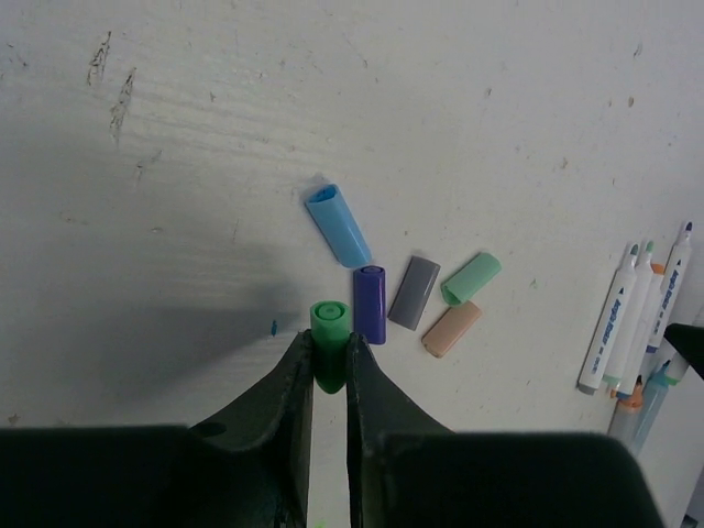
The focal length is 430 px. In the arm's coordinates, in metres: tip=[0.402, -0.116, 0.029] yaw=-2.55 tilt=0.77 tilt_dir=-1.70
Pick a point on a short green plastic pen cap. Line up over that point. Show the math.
Short green plastic pen cap: pixel (328, 326)
Going straight down, the gripper lands at: (308, 318)
Error right in the image ≈ -0.009 m (measured parallel to the ground, though from here the point appears right of the landing spot)
Error up in the image ≈ 0.011 m
Image right, in the arm's axes = (cos(yaw), sin(yaw)) = (cos(-2.55), sin(-2.55)) = (-0.830, -0.558)
Image up, in the arm's axes = (-sin(yaw), cos(yaw)) = (0.558, -0.830)
Move = error right × image right + error up × image up = -0.009 × (-0.830, -0.558) + 0.011 × (0.558, -0.830) = (0.014, -0.004) m
Target = tip + move = (0.402, -0.116) + (0.014, -0.004) = (0.416, -0.120) m
Distance to move = √(0.014² + (-0.004)²) = 0.015 m
Lined up to begin with (within 0.02 m)? 0.015 < 0.02, so yes
